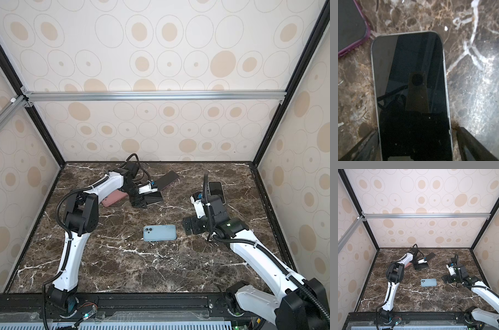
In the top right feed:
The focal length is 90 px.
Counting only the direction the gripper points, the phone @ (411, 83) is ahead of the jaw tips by 1.8 cm.
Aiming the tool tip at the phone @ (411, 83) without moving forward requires 0.7 cm to the left and 4.5 cm up.
